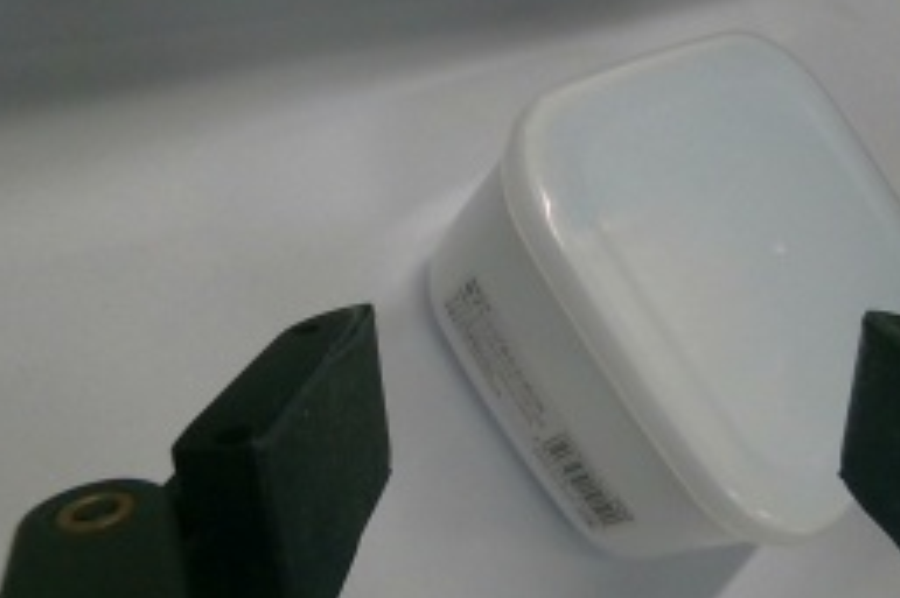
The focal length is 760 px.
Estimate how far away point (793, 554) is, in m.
0.244
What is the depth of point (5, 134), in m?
0.161
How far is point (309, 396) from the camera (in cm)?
8.4
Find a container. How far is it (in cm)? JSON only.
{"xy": [677, 243], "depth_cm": 16.6}
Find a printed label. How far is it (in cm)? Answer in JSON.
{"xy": [520, 393], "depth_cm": 18.0}
